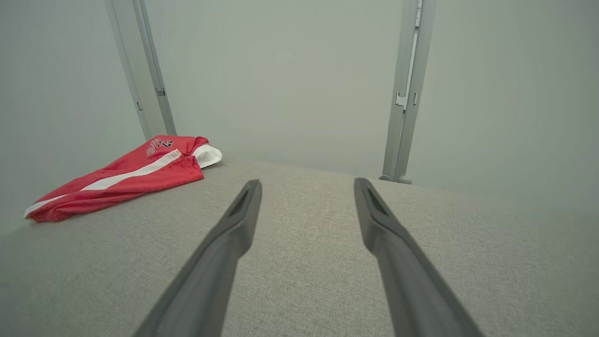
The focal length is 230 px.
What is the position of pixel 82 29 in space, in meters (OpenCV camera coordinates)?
(-0.685, -0.440, 0.697)

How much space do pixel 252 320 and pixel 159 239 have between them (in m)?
0.178

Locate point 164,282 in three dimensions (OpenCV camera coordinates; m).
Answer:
(-0.144, 0.126, 0.246)

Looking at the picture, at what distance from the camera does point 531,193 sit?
53.5 centimetres

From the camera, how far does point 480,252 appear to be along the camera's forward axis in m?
0.269

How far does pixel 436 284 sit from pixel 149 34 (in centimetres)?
113.0

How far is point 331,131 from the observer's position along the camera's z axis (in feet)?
2.274

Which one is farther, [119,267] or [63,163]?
[63,163]

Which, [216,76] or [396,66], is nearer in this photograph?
[396,66]

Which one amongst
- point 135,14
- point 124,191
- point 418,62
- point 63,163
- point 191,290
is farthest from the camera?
point 135,14

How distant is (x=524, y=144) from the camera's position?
510 millimetres

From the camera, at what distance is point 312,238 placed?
11.63 inches

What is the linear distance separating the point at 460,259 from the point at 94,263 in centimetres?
43.8

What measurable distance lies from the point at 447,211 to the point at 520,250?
0.095 metres

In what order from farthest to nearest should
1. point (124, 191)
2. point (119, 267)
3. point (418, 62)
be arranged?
point (418, 62)
point (124, 191)
point (119, 267)

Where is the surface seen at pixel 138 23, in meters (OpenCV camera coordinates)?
(-0.589, -0.532, 0.828)

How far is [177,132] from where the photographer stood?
3.217 ft

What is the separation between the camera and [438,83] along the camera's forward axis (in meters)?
0.547

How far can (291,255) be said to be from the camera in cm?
27.4

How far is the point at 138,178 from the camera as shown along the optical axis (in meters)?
0.426

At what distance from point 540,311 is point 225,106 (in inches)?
34.28

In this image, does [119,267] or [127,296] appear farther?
[119,267]

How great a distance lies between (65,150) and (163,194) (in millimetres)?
568
